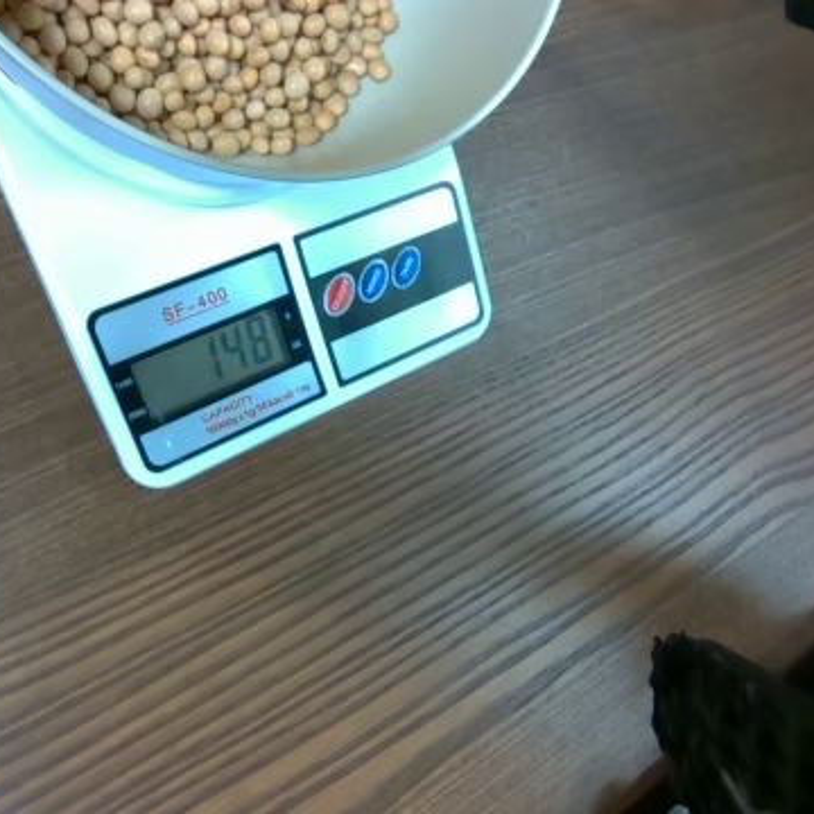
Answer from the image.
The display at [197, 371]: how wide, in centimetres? approximately 2.1 cm
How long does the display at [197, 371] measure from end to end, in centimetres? approximately 5.0 cm
